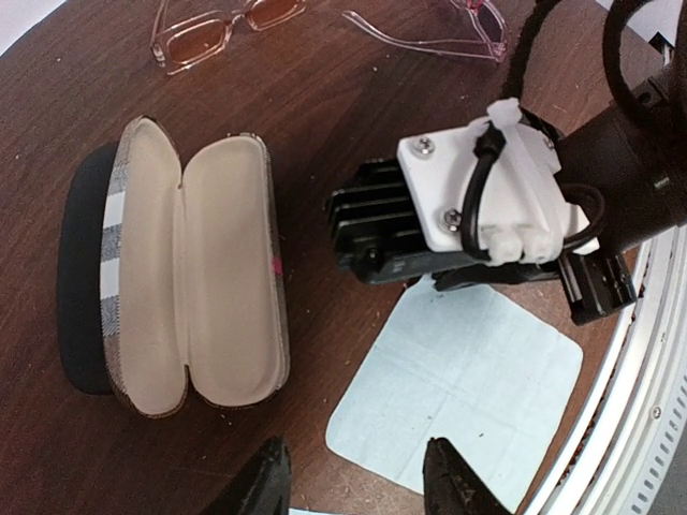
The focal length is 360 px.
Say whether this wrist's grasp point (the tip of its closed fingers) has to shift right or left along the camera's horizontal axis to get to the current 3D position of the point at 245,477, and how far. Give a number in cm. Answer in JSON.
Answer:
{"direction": "left", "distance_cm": 2.5}

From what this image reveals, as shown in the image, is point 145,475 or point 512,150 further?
point 145,475

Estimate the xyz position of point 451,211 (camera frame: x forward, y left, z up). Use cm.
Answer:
(9.7, -2.7, 1.6)

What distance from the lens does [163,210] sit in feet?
0.627

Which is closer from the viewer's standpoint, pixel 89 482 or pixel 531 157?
pixel 531 157

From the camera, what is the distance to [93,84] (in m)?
0.241

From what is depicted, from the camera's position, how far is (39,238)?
7.87 inches

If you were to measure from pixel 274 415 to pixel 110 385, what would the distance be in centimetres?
9.4

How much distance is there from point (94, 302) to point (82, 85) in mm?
231

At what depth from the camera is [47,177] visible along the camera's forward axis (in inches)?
8.38

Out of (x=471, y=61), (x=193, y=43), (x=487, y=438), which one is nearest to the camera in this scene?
(x=487, y=438)

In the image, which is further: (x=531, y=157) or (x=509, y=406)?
(x=509, y=406)

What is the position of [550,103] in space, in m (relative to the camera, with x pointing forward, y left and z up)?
(0.280, -0.184, 0.154)

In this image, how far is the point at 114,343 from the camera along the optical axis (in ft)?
0.404

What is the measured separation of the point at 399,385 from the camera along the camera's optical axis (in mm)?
201

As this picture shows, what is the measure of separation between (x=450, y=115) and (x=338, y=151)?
3.82 inches

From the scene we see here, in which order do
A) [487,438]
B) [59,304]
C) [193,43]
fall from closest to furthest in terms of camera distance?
[59,304], [487,438], [193,43]

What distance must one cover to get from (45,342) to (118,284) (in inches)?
5.14

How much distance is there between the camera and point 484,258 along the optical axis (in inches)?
3.74

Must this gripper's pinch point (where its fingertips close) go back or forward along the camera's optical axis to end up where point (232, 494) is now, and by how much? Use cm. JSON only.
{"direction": "back", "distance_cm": 3.1}

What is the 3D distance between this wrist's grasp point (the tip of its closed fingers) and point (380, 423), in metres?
0.108

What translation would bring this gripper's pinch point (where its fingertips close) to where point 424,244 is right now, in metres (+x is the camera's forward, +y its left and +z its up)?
(0.008, -0.019, 0.060)

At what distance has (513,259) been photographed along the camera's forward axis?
0.317ft

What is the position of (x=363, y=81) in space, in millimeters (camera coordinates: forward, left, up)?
(261, -8, 148)

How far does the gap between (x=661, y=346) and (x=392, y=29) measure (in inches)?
14.55

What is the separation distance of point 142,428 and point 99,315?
0.242 ft

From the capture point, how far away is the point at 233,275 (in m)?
0.195
